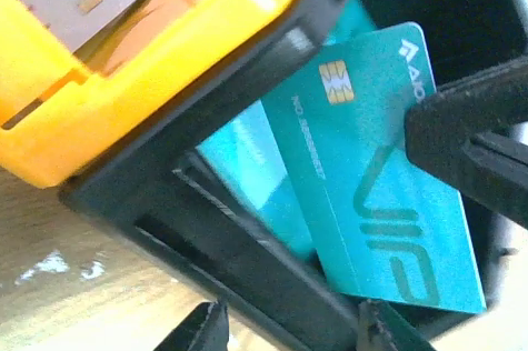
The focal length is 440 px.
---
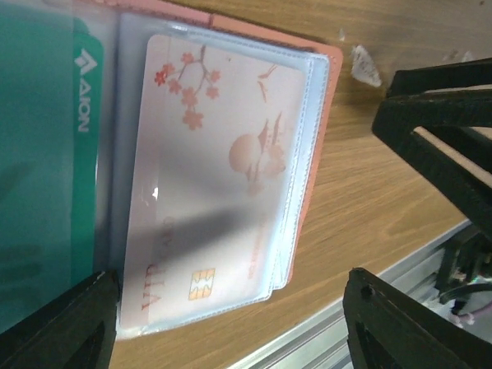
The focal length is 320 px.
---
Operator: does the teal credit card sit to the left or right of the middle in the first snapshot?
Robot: right
